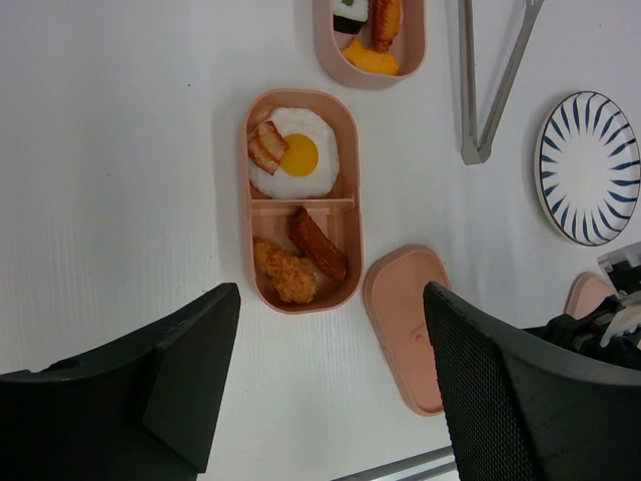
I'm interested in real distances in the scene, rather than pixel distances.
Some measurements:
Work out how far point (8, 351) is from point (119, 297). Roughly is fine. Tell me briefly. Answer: Looks like 3 in.
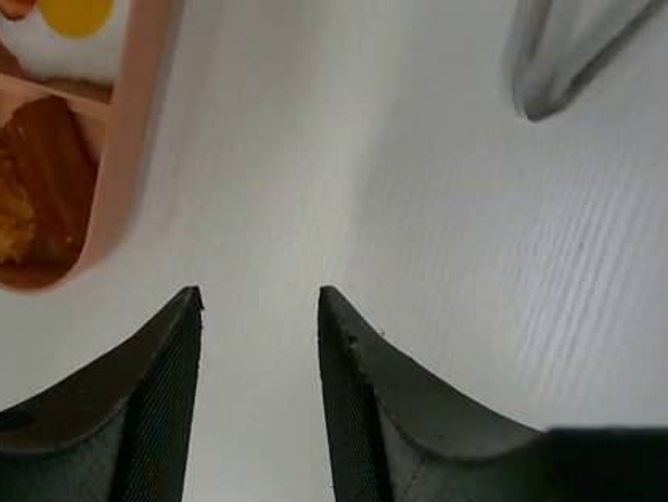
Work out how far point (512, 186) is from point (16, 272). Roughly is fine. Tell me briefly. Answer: Looks like 9 in.
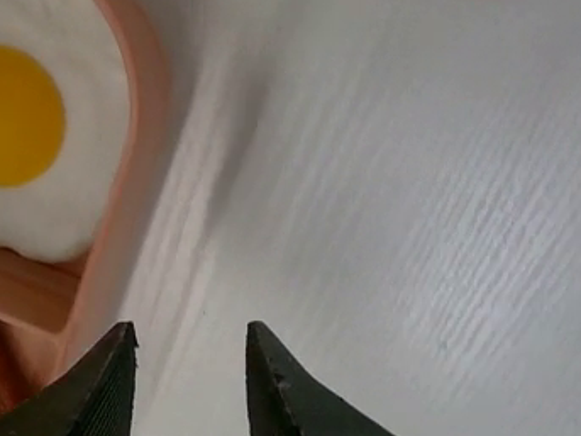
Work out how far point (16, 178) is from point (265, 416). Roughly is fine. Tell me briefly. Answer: Looks like 4 in.
